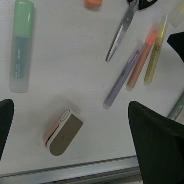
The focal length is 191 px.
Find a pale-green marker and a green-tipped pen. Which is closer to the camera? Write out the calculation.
Pale-green marker: pixel (22, 44), depth: about 24.1 cm
Green-tipped pen: pixel (181, 101), depth: about 34.5 cm
Compare the depths: 24.1 < 34.5
Closer: pale-green marker
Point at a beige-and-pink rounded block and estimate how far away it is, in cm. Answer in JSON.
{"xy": [62, 131], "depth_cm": 25.4}
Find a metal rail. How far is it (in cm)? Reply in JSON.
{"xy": [69, 174], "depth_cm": 31.2}
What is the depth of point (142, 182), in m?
0.357
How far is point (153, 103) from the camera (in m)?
0.335
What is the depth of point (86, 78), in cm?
28.9
